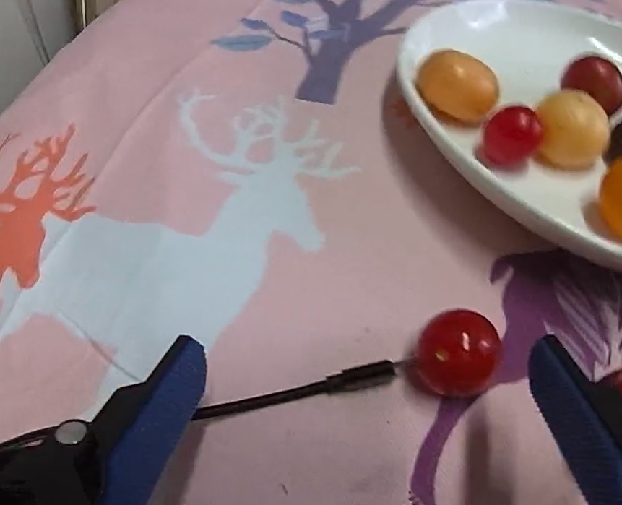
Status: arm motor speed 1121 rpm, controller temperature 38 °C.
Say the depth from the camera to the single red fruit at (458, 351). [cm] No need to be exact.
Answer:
approx. 13 centimetres
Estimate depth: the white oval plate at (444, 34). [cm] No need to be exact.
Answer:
approx. 25 centimetres
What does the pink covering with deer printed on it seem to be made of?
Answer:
Fabric or a cloth-like material
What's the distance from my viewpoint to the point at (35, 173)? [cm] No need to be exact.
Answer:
approx. 21 centimetres
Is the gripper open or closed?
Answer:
Open
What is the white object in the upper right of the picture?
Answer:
A plate or shallow dish
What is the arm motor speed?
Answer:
The arm motor speed is 1121 rpm.
